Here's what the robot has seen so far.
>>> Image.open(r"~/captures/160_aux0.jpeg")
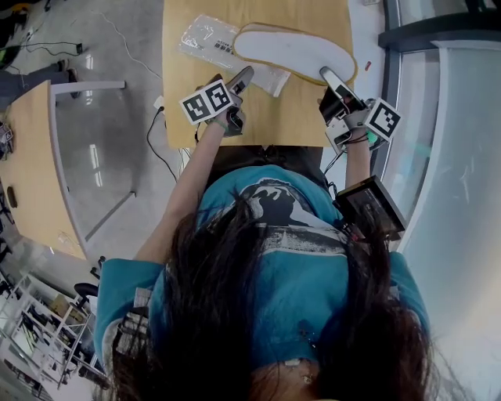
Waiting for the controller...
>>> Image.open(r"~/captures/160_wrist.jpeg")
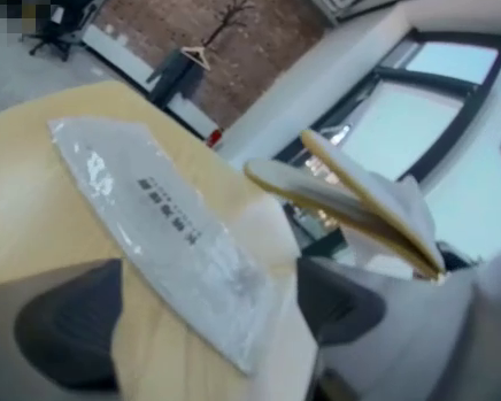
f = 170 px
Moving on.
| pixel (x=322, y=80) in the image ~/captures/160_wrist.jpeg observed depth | 3.9ft. |
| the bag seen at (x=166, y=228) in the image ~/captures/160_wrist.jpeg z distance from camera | 0.6ft. |
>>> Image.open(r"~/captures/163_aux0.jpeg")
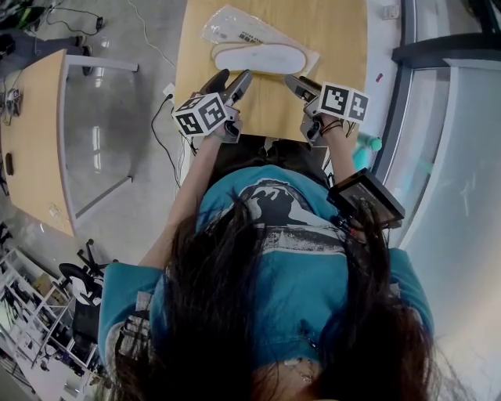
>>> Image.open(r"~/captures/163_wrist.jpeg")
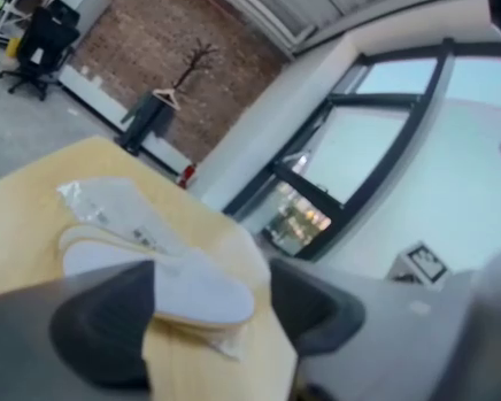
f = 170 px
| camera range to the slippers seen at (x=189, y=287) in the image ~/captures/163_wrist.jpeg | 0.7ft. |
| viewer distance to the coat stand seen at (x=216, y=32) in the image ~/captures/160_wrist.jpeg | 4.6ft. |
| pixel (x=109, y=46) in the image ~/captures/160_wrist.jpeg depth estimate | 4.3ft. |
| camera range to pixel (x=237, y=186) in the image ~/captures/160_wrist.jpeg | 1.4ft. |
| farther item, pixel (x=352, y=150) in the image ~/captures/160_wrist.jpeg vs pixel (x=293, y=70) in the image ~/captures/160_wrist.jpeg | Pixel (x=293, y=70) in the image ~/captures/160_wrist.jpeg. |
